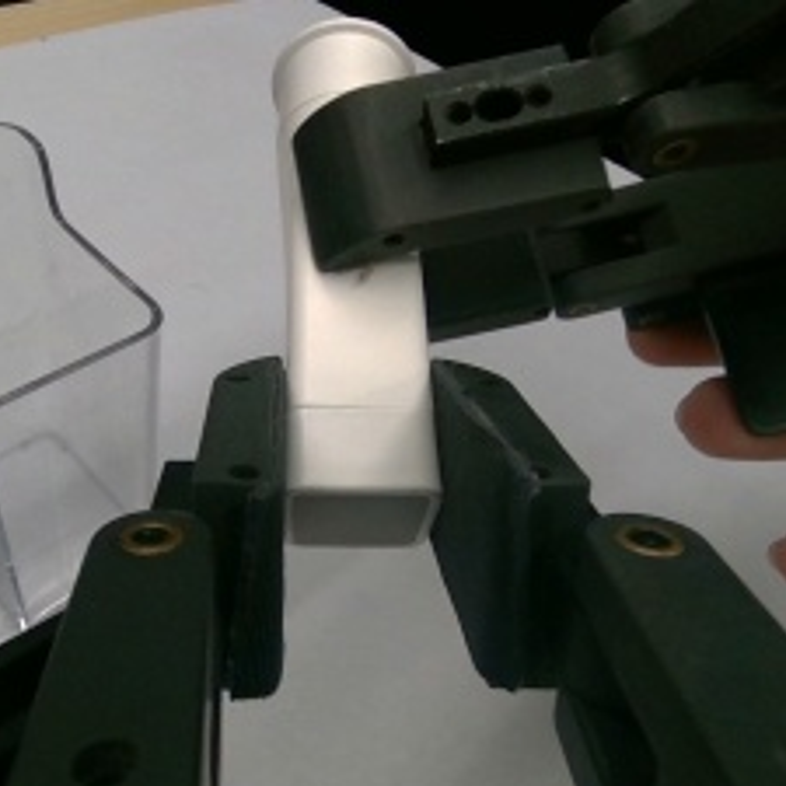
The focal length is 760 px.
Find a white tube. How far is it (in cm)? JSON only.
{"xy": [361, 445], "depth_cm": 9.3}
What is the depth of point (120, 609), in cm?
6.2
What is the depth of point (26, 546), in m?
0.167
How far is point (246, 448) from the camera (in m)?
0.082
